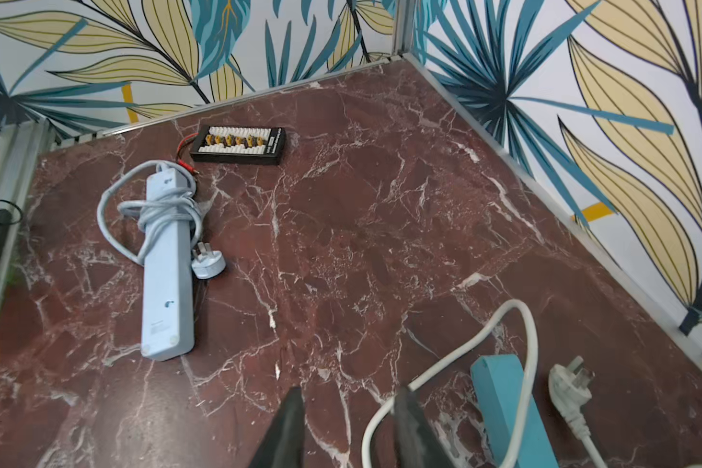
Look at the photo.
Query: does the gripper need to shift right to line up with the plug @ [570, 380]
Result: Yes
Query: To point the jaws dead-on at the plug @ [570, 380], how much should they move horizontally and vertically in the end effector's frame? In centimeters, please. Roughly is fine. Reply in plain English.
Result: To center the plug @ [570, 380] on the tool axis, the gripper moves 21 cm to the right and 18 cm down.
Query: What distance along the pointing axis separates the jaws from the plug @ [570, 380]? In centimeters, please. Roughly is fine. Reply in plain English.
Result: The fingertips would draw even with the plug @ [570, 380] after a forward move of 15 cm.
